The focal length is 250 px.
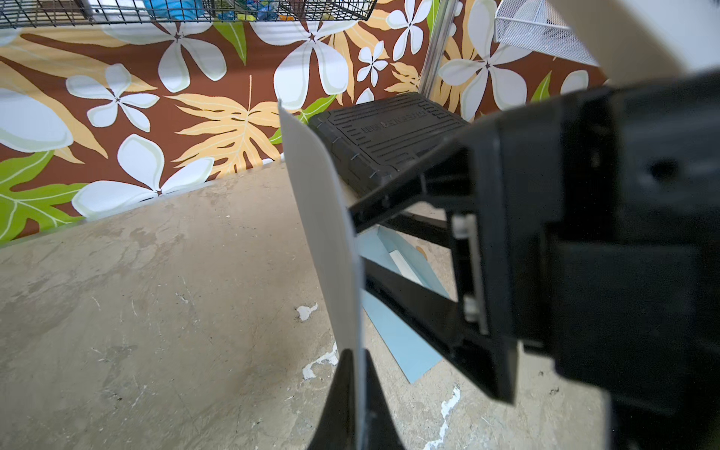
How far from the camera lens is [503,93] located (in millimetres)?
622

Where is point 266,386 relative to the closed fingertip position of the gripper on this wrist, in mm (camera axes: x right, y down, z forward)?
(-109, 134, 204)

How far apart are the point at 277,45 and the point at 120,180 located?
1.197ft

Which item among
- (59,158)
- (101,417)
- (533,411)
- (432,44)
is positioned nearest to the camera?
(101,417)

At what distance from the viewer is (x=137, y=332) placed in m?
0.322

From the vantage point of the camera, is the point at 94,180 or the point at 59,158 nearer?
the point at 59,158

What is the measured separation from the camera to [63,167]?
39.3cm

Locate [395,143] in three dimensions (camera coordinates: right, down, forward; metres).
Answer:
(0.082, -0.155, 0.540)

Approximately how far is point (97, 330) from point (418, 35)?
835 millimetres

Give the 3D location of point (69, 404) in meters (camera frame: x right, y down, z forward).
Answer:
(-0.309, 0.184, 0.270)

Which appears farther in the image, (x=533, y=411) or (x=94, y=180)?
(x=94, y=180)

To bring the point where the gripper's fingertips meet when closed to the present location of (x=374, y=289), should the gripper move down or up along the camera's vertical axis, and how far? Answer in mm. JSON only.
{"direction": "up", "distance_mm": 27}

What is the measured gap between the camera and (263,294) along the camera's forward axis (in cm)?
37.2

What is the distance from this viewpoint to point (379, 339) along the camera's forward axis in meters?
0.349

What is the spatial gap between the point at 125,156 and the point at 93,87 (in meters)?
0.106

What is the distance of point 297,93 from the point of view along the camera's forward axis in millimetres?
554

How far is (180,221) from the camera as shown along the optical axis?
0.443 meters

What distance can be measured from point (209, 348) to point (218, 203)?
10.04 inches

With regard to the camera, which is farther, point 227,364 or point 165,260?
point 165,260

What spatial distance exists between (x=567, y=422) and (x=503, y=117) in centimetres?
43.3

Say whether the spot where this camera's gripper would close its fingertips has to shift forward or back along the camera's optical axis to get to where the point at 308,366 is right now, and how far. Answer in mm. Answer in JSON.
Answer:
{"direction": "forward", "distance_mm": 222}

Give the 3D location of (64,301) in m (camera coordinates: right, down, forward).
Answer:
(-0.391, 0.101, 0.336)

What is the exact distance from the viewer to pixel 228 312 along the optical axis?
13.78 inches

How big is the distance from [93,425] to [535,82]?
883 millimetres

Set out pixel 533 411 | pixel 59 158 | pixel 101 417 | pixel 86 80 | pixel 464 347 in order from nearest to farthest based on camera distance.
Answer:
1. pixel 464 347
2. pixel 101 417
3. pixel 533 411
4. pixel 86 80
5. pixel 59 158

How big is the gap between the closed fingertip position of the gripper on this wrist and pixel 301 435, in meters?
0.253

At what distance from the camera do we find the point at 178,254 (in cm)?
40.2
